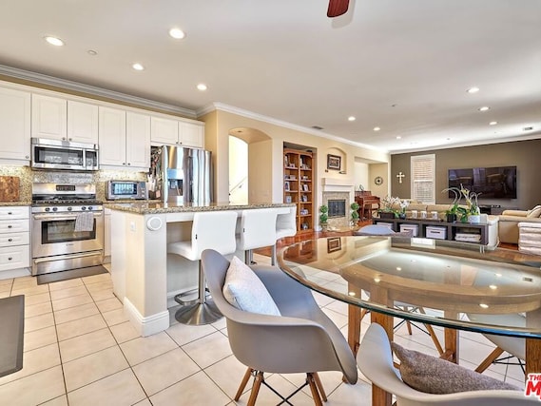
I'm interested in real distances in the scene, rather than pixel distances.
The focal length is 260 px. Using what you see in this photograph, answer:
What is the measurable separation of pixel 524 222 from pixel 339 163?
4259 millimetres

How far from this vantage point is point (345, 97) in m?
4.48

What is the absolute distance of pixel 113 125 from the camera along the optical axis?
3.99 meters

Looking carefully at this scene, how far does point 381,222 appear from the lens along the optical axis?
5.14 metres

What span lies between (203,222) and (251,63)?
227 cm

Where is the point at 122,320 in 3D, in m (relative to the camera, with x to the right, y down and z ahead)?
(-1.25, 0.99, 2.19)

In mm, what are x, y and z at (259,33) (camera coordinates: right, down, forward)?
(-118, -1709, 2666)

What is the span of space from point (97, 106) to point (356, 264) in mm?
4163

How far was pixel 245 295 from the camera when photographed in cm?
106

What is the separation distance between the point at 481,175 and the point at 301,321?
32.2 feet

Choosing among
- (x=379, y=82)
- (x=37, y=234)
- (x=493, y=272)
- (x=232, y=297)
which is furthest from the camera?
(x=379, y=82)

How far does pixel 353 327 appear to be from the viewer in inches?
63.2

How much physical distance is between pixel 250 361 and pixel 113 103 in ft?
14.9

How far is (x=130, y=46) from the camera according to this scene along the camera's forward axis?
2.88 metres

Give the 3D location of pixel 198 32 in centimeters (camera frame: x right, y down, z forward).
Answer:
(-73, -171, 265)

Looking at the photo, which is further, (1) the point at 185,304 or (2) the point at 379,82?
(2) the point at 379,82

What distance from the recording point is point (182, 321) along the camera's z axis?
2173mm

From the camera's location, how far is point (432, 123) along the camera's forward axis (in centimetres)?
616

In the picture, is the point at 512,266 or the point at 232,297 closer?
the point at 232,297

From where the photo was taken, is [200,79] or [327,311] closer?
[327,311]

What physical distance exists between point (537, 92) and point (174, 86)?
5738mm

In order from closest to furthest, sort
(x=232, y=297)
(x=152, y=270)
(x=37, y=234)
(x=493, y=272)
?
(x=232, y=297) < (x=493, y=272) < (x=152, y=270) < (x=37, y=234)

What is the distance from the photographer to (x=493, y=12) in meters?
2.41
